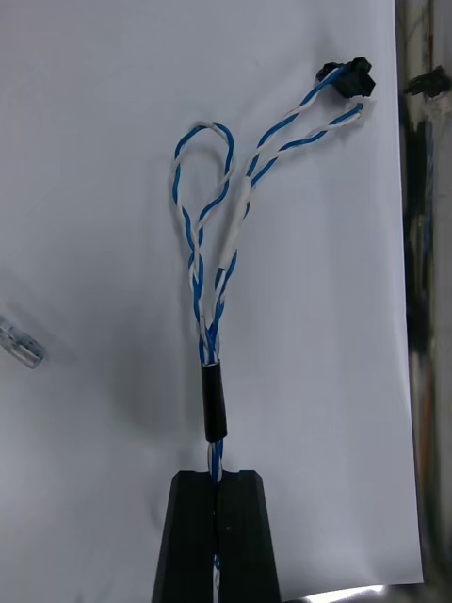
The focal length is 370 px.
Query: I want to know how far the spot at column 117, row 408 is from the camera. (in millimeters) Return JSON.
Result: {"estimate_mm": 113}
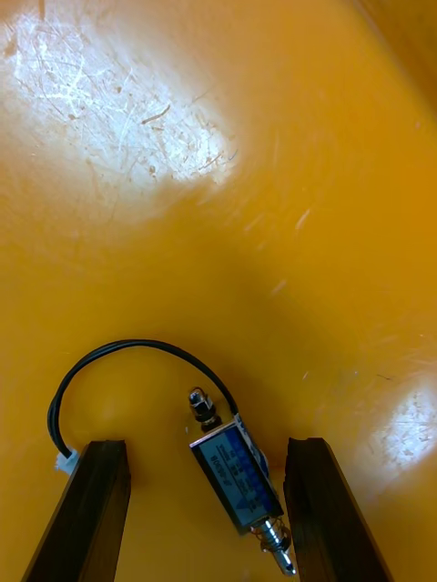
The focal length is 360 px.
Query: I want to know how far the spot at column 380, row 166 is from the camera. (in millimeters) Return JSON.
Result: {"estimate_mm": 98}
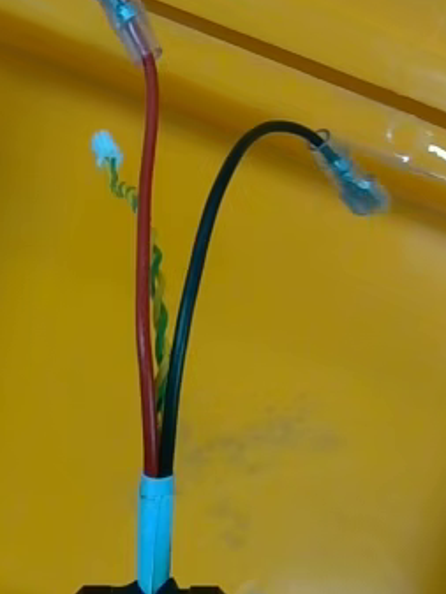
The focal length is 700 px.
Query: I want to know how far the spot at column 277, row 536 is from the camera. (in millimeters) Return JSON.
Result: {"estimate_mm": 318}
